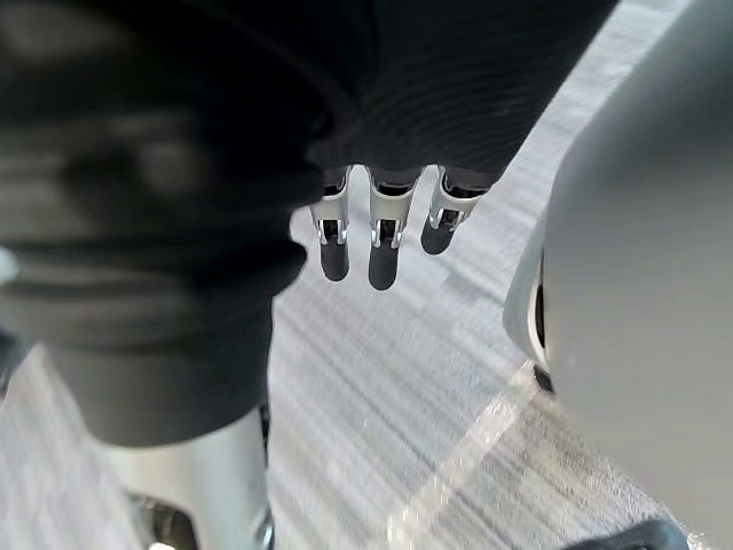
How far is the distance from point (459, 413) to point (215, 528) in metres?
0.507

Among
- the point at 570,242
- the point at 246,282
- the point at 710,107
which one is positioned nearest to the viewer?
the point at 246,282

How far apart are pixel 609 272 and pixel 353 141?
86 mm

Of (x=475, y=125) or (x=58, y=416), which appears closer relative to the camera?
(x=475, y=125)

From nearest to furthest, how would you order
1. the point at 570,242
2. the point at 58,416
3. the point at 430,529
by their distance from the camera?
the point at 570,242 < the point at 430,529 < the point at 58,416

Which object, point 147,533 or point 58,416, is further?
point 58,416

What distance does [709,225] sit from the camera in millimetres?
79

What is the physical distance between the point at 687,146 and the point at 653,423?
0.265ft

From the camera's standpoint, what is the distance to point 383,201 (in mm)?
140

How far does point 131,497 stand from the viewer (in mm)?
71

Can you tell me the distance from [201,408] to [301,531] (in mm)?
629

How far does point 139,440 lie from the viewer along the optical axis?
2.73 inches

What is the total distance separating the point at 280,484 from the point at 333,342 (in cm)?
26.7

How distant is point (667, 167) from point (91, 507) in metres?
1.122

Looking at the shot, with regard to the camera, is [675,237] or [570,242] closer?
[675,237]

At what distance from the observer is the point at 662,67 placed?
0.085 m

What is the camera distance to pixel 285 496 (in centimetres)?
60.3

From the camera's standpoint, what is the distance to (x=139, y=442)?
69mm

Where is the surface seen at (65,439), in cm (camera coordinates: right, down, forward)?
(-73.8, 38.4, 86.4)

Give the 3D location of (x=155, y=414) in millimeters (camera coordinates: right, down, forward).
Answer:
(-43, 27, 73)

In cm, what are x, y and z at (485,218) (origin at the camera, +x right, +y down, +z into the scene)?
(21.3, -11.6, 58.0)

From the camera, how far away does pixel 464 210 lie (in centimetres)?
13.8

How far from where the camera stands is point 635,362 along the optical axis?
103 millimetres
